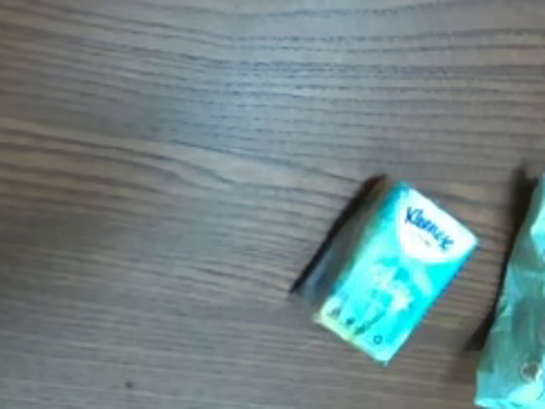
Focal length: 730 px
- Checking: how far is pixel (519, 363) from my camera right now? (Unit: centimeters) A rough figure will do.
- 35 centimeters, roughly.
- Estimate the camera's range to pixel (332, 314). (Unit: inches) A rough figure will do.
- The camera is 13 inches from pixel (332, 314).
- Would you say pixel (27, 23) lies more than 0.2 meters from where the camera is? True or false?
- true
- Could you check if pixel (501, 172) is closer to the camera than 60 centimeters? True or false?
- true
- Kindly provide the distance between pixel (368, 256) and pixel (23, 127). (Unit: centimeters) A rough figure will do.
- My estimate is 16 centimeters.
